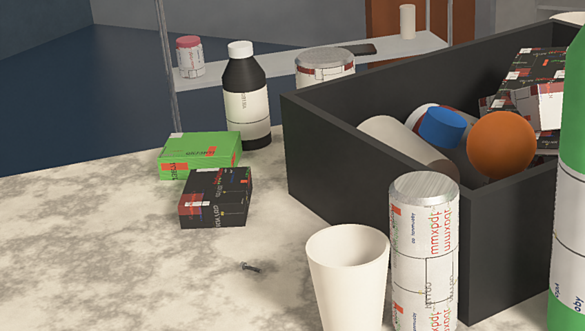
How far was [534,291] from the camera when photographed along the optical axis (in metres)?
0.699

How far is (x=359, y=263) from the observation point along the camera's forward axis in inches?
26.54

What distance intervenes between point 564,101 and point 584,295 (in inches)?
5.83

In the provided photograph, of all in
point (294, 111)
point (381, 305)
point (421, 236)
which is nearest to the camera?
point (421, 236)

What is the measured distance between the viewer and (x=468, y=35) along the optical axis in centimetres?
278.3

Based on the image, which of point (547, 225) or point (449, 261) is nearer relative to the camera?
point (449, 261)

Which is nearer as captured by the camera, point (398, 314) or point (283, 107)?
point (398, 314)

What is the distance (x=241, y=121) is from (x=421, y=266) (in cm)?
43.9

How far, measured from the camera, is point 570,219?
591mm

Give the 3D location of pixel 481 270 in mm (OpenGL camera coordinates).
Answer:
(153, -85, -653)

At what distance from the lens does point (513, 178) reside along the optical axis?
64.5cm

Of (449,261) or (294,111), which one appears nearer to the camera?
(449,261)

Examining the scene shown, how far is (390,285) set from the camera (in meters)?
0.733

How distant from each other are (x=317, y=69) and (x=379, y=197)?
0.274 m

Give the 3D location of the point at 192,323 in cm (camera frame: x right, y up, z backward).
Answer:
(-8.7, -13.8, -70.5)

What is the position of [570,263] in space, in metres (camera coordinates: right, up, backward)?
(0.208, -0.073, -0.603)

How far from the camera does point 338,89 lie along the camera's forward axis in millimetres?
879

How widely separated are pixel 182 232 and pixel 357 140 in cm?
22.6

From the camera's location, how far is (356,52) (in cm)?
211.4

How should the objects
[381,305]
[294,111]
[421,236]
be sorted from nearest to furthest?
[421,236] < [381,305] < [294,111]

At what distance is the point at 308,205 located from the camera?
0.871 metres

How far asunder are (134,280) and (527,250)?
14.32 inches

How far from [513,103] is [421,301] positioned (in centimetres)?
28.8
